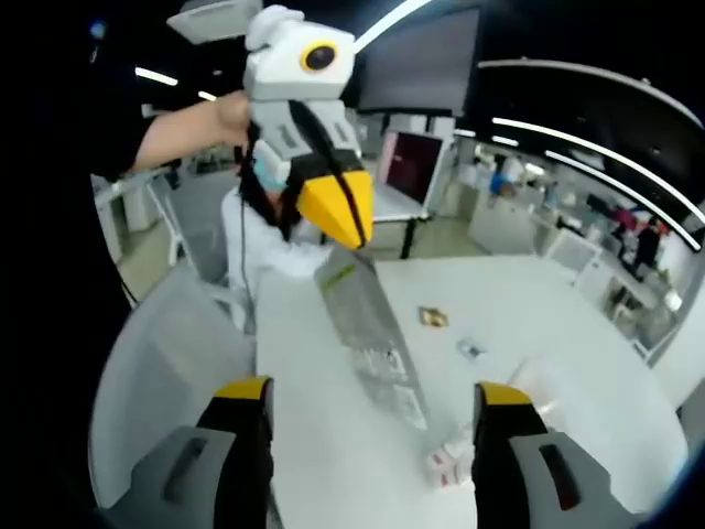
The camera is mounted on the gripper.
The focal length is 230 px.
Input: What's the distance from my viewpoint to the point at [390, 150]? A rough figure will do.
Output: about 30 inches
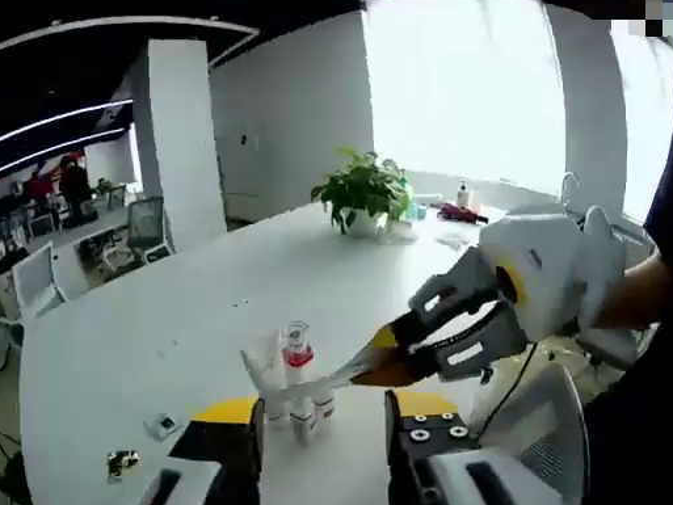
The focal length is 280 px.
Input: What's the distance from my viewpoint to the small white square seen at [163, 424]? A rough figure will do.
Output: about 13 inches
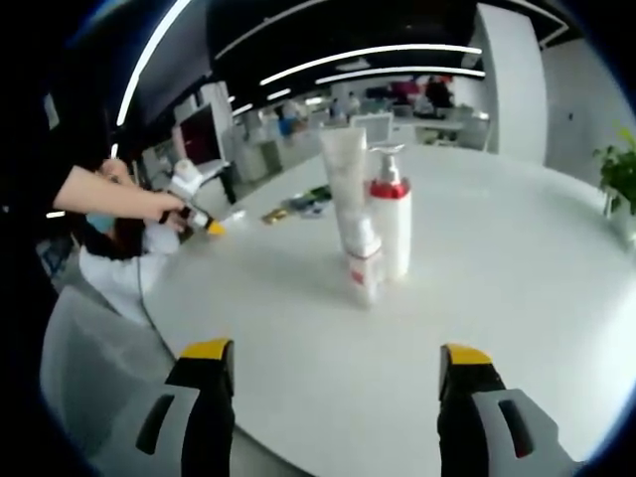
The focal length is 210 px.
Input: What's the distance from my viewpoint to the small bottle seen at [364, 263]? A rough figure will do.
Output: about 8 inches
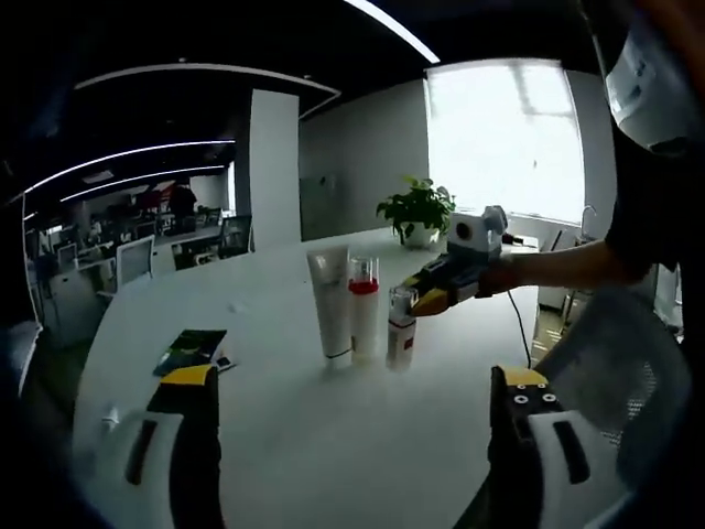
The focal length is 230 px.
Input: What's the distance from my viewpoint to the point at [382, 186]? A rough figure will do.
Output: about 114 inches
